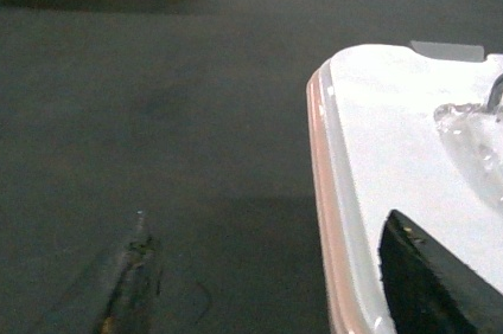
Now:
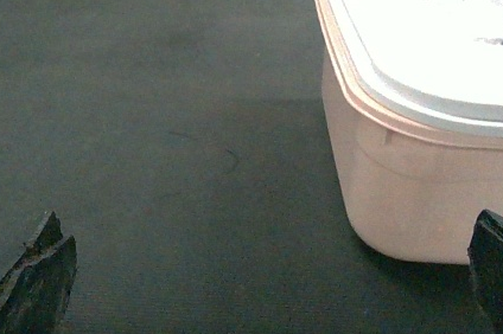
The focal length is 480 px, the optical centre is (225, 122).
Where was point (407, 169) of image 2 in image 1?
out of view
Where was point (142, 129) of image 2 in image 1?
[100, 246]
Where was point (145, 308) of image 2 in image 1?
out of view
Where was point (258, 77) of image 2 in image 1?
[245, 160]
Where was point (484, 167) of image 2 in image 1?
out of view
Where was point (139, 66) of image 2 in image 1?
[109, 143]
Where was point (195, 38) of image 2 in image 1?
[178, 99]
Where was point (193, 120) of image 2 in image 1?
[163, 231]
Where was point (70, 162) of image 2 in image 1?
[4, 303]
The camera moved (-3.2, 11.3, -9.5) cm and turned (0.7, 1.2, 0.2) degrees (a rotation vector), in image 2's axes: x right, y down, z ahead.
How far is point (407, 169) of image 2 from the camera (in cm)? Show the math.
In image 1: out of view, so can't triangulate
Depth ~ 29.9 cm
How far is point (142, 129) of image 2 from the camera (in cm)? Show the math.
In image 1: (100, 246)
Lens distortion: small
Corrected for the turn = (100, 246) rotated by (-0.7, -1.2, -0.2) degrees = (89, 253)
Parallax in y = 253 - 129 = 124 px
Pixels from centre = 253 - 122 = 131 px
Depth = (focal length * move down - pixels from centre * move ahead) / parallax = (480 * 11.3 - 131 * (-9.5)) / 124 = (5424 - (-1244.5)) / 124 = 6668.5 / 124 = 53.8 cm
